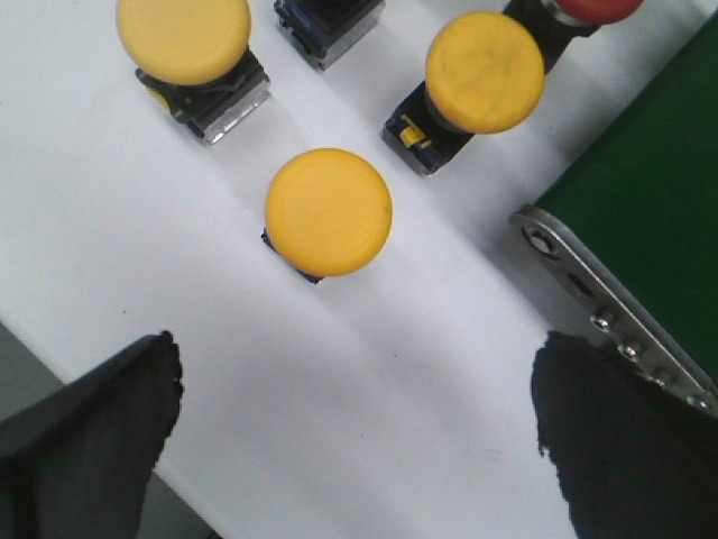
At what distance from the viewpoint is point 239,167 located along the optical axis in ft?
0.77

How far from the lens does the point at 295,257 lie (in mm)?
162

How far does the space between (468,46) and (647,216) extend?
8.0cm

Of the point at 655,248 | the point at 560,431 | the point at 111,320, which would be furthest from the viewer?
the point at 111,320

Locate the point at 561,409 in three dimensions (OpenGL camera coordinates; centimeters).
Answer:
(3.7, -3.0, -10.1)

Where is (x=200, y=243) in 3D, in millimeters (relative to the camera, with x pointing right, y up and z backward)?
(-66, 1, -229)

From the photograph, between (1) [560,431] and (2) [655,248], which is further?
(2) [655,248]

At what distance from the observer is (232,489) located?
0.736 ft

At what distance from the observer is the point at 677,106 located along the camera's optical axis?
0.18 meters

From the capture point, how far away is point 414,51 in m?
0.25

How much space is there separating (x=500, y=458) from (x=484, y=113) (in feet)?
0.50

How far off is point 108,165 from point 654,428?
0.21 metres

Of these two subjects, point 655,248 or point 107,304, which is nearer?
point 655,248

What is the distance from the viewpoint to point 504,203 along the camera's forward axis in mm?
246

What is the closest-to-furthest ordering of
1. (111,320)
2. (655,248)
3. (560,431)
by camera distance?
(560,431) → (655,248) → (111,320)

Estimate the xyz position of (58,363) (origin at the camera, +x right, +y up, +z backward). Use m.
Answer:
(-0.119, -0.047, -0.218)

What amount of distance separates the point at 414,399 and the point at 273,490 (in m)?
0.07

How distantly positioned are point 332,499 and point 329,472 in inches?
0.43

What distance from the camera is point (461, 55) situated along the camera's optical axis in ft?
0.56

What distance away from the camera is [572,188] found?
0.590 feet

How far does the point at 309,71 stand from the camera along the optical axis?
0.787 ft

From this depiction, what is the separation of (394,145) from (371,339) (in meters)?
0.09

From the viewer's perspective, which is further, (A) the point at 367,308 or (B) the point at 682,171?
(A) the point at 367,308
